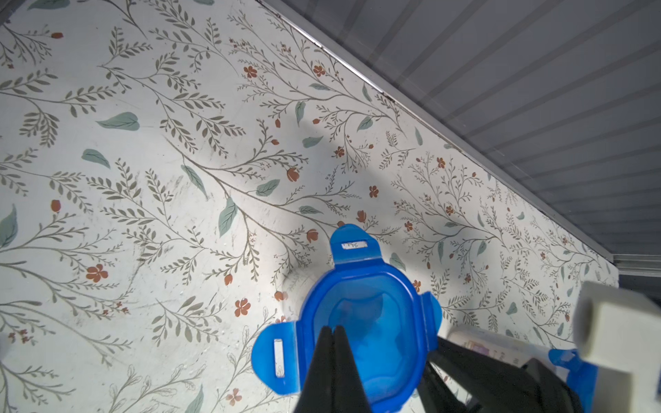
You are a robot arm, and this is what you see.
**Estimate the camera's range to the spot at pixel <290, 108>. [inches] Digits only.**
11.6

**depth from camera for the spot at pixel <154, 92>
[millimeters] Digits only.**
240

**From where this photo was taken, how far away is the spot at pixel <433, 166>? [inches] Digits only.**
14.9

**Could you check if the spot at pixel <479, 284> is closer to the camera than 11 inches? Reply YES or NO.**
NO.

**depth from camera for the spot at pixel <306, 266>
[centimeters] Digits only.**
27.5

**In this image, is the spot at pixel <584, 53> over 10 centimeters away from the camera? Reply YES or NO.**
YES.

